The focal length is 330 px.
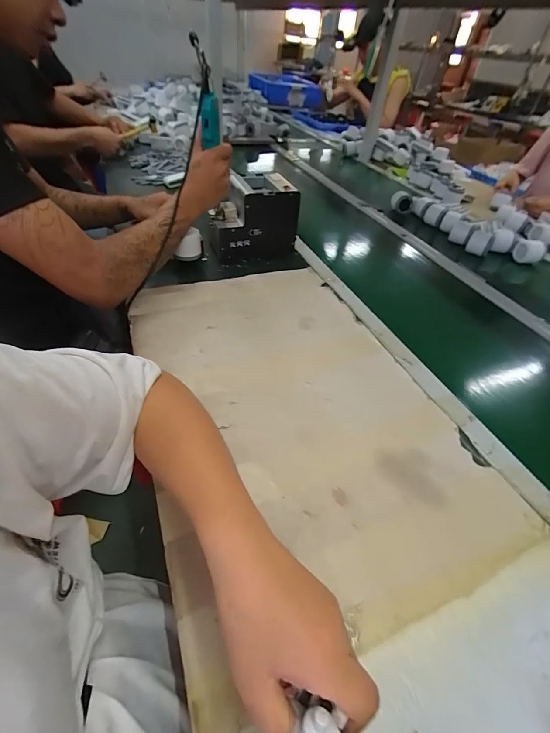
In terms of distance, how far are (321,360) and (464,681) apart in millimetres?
397

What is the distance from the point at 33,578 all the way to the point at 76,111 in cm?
173.4

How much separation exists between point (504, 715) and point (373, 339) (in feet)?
1.517

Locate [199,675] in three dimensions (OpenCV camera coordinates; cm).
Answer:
(-6.1, 25.2, 27.2)

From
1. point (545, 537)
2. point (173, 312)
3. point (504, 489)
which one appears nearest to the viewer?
point (545, 537)

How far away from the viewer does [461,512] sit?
15.26 inches

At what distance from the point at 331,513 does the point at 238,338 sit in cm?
32.6

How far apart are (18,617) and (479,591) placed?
384 millimetres

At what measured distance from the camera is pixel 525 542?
36.7 centimetres

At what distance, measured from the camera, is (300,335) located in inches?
23.78

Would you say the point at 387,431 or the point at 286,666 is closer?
the point at 286,666

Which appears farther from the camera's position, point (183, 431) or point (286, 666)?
point (183, 431)

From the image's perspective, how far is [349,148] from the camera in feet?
5.233

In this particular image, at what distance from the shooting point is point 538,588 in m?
0.335

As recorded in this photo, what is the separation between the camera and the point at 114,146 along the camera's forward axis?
1232 millimetres

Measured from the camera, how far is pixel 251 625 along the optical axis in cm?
19.2

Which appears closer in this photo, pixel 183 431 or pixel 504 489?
pixel 183 431

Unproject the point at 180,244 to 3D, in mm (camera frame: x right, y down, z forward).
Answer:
(-184, -236, 648)

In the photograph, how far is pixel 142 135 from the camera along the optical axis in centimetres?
143.9

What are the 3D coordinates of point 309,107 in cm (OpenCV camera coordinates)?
(23.2, -175.4, 226.9)

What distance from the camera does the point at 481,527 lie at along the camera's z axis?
0.375 meters

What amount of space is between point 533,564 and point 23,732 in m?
0.438

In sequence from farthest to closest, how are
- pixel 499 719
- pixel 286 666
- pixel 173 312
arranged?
1. pixel 173 312
2. pixel 499 719
3. pixel 286 666
